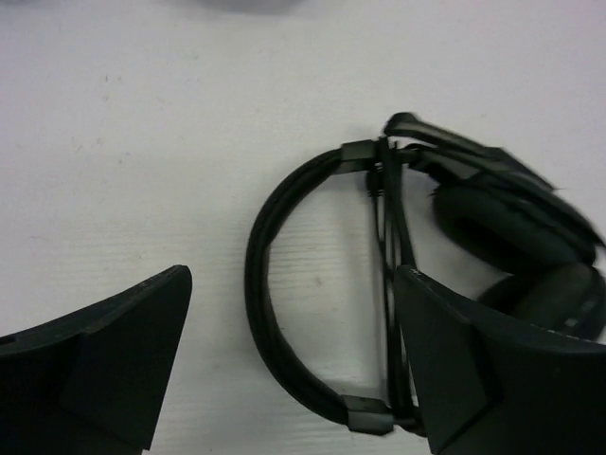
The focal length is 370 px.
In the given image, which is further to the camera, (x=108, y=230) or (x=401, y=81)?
(x=401, y=81)

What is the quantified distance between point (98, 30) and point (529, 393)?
11.81 inches

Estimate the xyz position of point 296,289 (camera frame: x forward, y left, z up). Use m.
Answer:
(0.228, 0.005, -0.035)

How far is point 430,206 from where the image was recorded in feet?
0.843

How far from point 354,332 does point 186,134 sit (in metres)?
0.165

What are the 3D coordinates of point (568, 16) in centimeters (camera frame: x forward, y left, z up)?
(32.3, -23.2, 19.0)

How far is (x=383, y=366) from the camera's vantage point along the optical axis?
227mm

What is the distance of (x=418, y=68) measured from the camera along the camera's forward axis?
0.282 m

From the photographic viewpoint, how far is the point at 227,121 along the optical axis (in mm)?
245

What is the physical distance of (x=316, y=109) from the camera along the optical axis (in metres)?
0.259

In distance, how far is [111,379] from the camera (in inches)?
3.52

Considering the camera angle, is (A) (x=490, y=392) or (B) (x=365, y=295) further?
(B) (x=365, y=295)

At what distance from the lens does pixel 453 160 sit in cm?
20.5

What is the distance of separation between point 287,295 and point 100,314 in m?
0.139

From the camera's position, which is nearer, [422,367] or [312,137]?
[422,367]

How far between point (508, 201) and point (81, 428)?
0.199 metres

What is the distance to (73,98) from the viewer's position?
0.231 m
